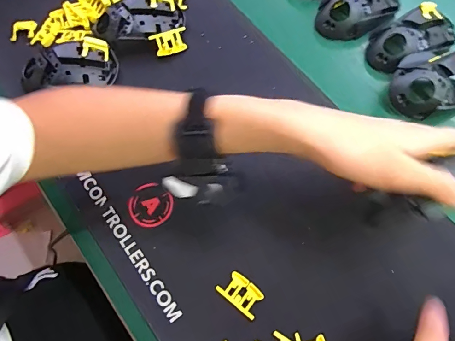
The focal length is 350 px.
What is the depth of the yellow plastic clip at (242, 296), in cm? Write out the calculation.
Edges: (216, 285), (254, 318)
True span: about 4.9 cm
Apparent span = sqrt((254 - 216)^2 + (318 - 285)^2) = 50 px
Distance from the camera = focal length * true span / apparent span = 350 * 4.9 / 50 = 34.3 cm
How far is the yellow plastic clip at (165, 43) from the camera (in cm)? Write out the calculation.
Edges: (148, 39), (186, 28)
True span: about 4.8 cm
Apparent span = sqrt((186 - 148)^2 + (39 - 28)^2) = 40 px
Distance from the camera = focal length * true span / apparent span = 350 * 4.8 / 40 = 42.0 cm
